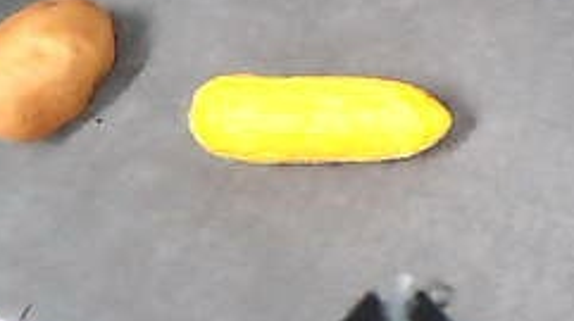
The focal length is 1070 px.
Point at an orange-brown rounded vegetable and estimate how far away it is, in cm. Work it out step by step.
Position in the image: (29, 77)
Edge pixels: (4, 19), (70, 118)
Size in the image = √((70 - 4)² + (118 - 19)²) = 119 px
True size ≈ 6.4 cm
Distance = focal length × true size / size in the image = 1070 × 6.4 / 119 = 57.5 cm
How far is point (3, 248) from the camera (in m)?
0.579
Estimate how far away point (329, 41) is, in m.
0.576
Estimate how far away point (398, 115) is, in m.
0.497
